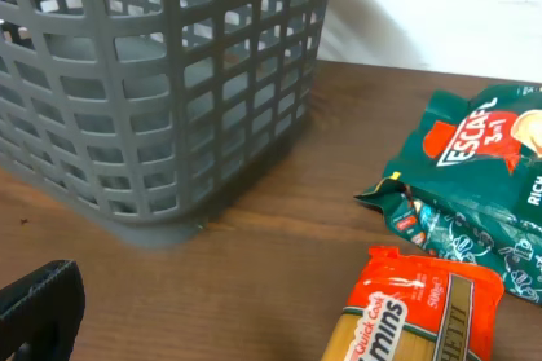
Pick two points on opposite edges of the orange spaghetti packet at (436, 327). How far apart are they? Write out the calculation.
Real size ≈ 8.8 cm
Opposite edges: (342, 310), (493, 338)
Apparent size = sqrt((493 - 342)^2 + (338 - 310)^2) = 154 px
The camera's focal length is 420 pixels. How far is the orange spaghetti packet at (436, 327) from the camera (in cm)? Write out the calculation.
Distance = focal length * real size / apparent size = 420 * 8.8 / 154 = 24.0 cm
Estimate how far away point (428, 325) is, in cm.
23.7
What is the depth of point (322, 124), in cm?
46.9
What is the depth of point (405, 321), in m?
0.24
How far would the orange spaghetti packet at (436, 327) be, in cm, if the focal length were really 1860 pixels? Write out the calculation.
Distance = focal length * real size / apparent size = 1860 * 8.8 / 154 = 106.3 cm
